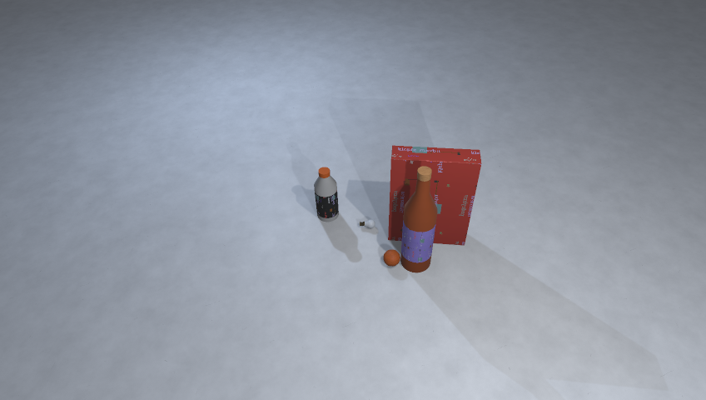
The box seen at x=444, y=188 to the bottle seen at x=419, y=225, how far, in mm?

118 mm.

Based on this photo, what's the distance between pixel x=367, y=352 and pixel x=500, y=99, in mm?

1115 mm.

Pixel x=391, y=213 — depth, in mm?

1190 mm.

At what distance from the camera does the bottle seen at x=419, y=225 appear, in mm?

1063 mm.

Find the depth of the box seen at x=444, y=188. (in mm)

1112 mm.

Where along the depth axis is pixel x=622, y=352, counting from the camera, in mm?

1016 mm.

